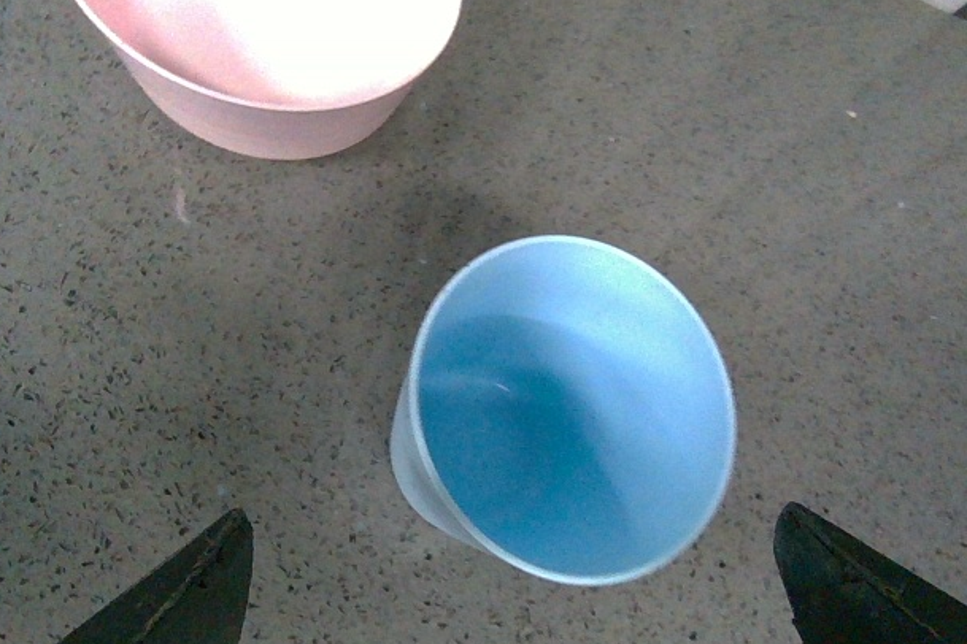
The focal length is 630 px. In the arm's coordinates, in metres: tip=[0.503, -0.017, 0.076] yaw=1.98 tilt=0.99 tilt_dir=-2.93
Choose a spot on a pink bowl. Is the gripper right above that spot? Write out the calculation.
Pink bowl: at (316, 127)
Where the gripper would land: (462, 550)
Offset right in the picture: about -0.038 m
Offset up in the picture: about 0.129 m
Picture right, in the arm's axes = (cos(yaw), sin(yaw)) = (cos(1.98), sin(1.98)) = (-0.398, 0.917)
Picture up, in the arm's axes = (-sin(yaw), cos(yaw)) = (-0.917, -0.398)
Move = offset right * picture right + offset up * picture up = -0.038 * (-0.398, 0.917) + 0.129 * (-0.917, -0.398) = (-0.103, -0.086) m
New position = tip + move = (0.503, -0.017) + (-0.103, -0.086) = (0.400, -0.103) m
Distance to move = sqrt((-0.103)^2 + (-0.086)^2) = 0.134 m
Lined up (within 0.02 m)? 0.134 >= 0.02, so no
